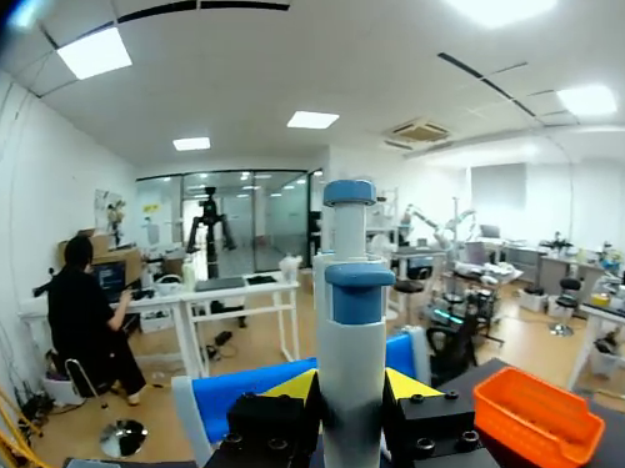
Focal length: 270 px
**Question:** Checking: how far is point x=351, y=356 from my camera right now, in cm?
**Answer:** 7.5 centimeters

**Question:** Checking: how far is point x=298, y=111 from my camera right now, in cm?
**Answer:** 330.0 centimeters

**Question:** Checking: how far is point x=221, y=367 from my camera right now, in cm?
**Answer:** 196.4 centimeters

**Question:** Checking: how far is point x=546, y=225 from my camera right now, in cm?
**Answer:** 361.7 centimeters

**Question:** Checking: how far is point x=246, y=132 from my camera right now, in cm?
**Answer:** 407.6 centimeters

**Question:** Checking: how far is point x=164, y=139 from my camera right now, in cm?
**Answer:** 375.7 centimeters

